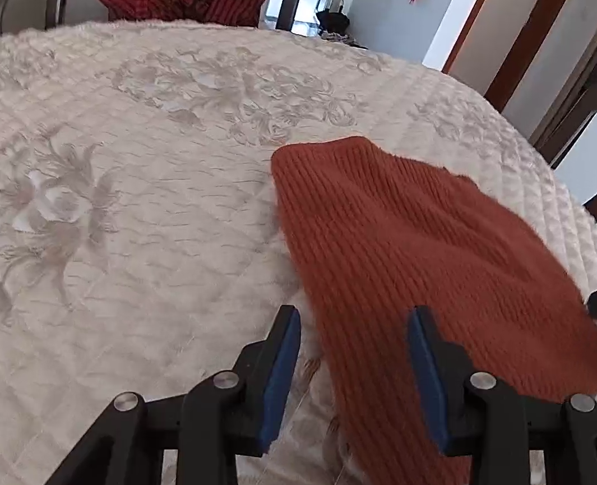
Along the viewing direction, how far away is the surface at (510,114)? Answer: 245.4 cm
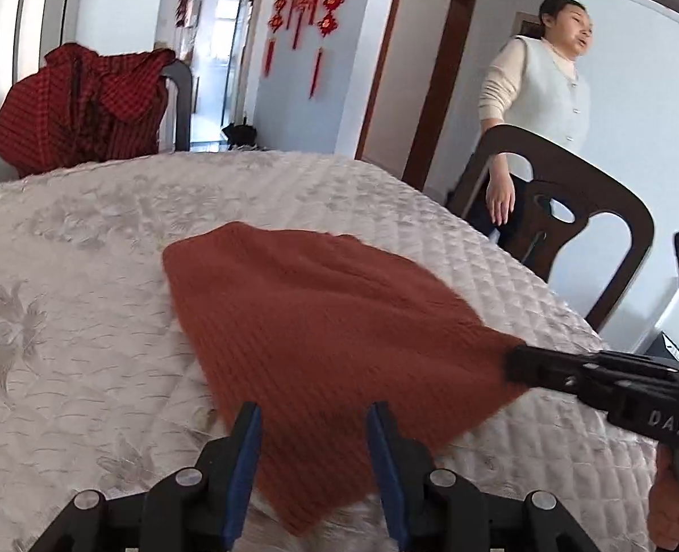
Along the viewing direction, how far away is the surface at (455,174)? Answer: 288.6 cm
